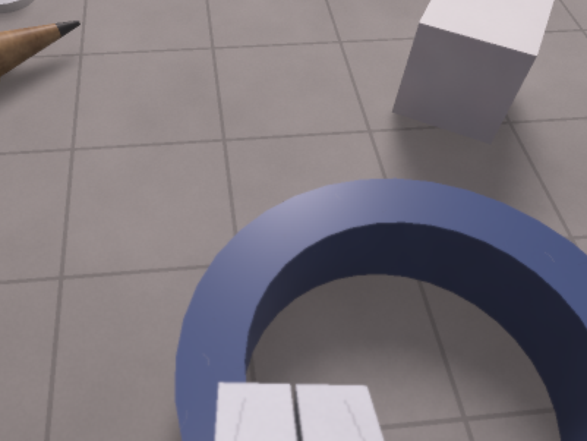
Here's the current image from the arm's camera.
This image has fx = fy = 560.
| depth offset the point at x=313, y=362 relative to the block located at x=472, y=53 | -35 millimeters |
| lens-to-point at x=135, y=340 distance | 140 millimeters |
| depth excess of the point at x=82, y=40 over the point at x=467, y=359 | 67 millimeters |
